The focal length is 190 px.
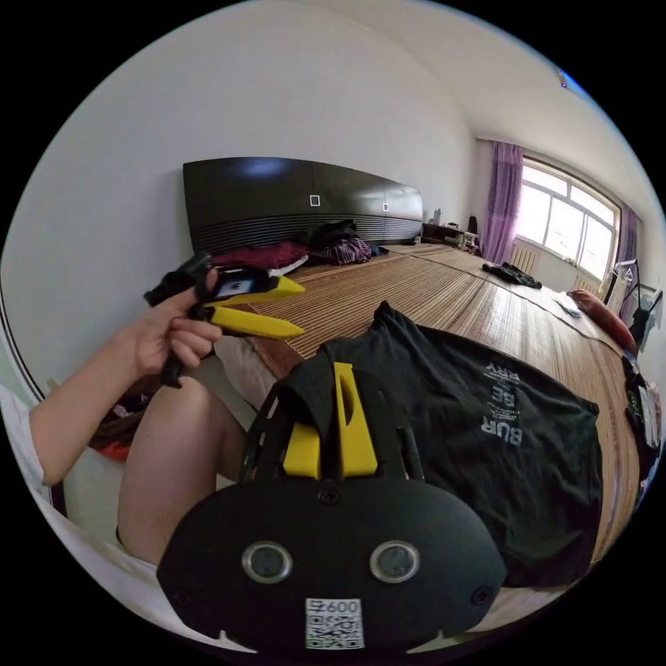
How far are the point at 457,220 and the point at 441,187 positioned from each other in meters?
1.095

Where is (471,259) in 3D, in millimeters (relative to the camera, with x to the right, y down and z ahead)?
(1268, -742, 1418)

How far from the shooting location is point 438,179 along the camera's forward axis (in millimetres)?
2023

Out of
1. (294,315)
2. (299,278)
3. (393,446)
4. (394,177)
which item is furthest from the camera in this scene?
(394,177)

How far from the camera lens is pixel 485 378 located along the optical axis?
12.68 inches

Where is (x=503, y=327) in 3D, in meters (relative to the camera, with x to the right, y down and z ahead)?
(0.610, -0.050, 0.536)

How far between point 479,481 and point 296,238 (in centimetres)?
141.4

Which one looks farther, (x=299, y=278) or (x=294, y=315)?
(x=299, y=278)

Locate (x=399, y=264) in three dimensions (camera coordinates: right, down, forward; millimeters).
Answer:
(386, -439, 1027)

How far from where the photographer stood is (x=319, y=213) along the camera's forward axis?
4.095ft

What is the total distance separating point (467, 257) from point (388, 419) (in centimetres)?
208.1

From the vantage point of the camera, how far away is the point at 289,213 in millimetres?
1124

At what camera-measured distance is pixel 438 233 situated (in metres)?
2.171

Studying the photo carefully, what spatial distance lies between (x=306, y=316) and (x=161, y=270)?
1000 mm

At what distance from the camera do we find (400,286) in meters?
0.764

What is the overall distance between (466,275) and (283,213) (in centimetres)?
121.2

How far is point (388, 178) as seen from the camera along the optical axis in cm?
151.8

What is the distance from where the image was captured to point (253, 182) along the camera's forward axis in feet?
2.910

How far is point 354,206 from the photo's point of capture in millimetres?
1399

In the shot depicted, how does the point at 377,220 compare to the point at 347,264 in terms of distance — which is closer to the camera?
the point at 347,264

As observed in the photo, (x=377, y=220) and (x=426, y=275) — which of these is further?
(x=377, y=220)

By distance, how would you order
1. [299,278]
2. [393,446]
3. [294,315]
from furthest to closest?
[299,278], [294,315], [393,446]

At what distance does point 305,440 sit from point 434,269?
3.957 ft
